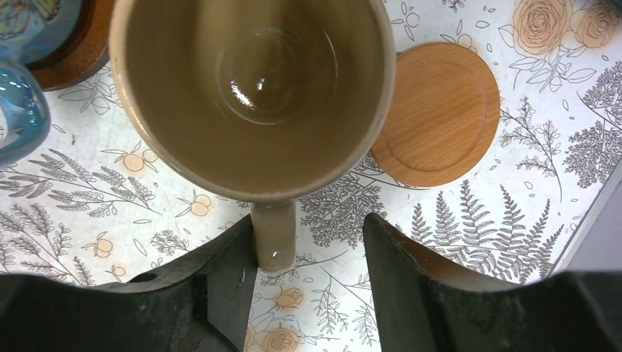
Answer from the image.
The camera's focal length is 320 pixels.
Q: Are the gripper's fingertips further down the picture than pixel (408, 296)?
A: no
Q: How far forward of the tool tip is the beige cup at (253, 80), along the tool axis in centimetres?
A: about 6.0 cm
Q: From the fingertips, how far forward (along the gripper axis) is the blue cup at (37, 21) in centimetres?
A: about 5.2 cm
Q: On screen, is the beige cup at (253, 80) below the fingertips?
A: no
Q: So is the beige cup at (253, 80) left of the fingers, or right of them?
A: left
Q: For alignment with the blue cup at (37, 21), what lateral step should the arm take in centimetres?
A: left 11.4 cm
